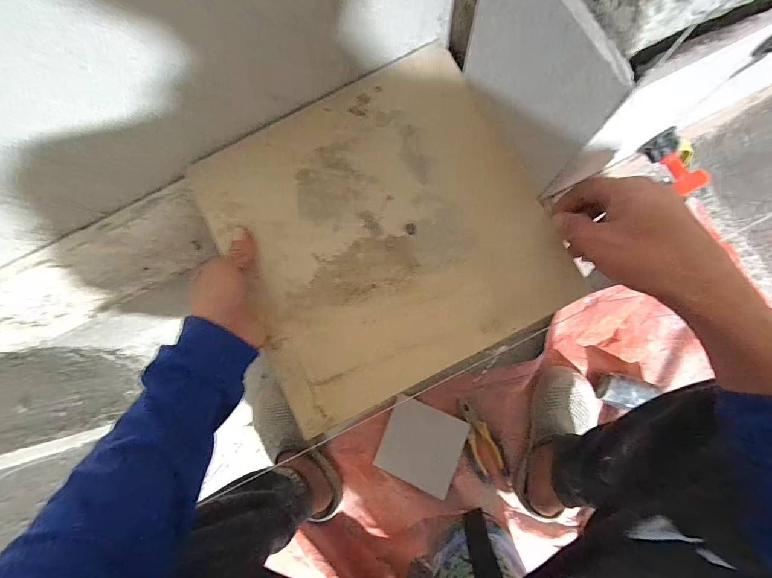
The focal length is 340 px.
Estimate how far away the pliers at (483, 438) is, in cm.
65.6
